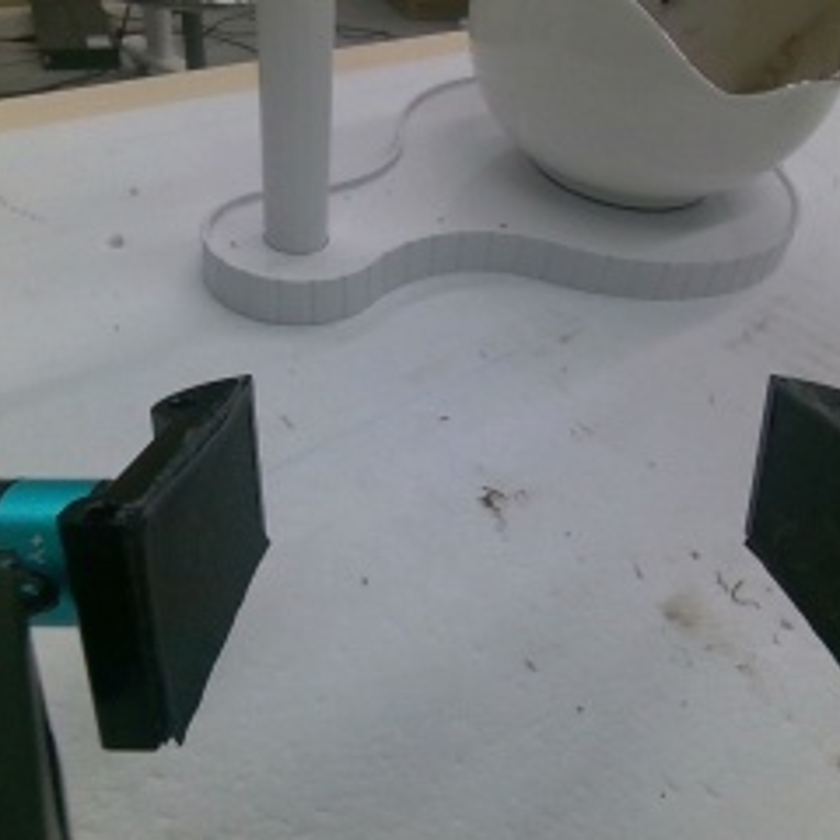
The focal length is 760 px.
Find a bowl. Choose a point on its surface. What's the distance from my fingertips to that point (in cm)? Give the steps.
Where the fingertips would meet: pixel (506, 470), depth ≈ 11.4 cm
Bowl: pixel (656, 96), depth ≈ 23.3 cm
Forward = object depth − fingertip depth = 23.3 − 11.4 = 11.9 cm
Right of the fingertips ≈ 5.6 cm
Down from the fingertips ≈ -10.7 cm
Total distance = √(forward² + right² + down²) = √(11.9² + 5.6² + (-10.7)²) = 17.0 cm
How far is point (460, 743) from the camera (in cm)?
14.8
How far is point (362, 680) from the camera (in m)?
0.154
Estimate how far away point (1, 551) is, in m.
0.081
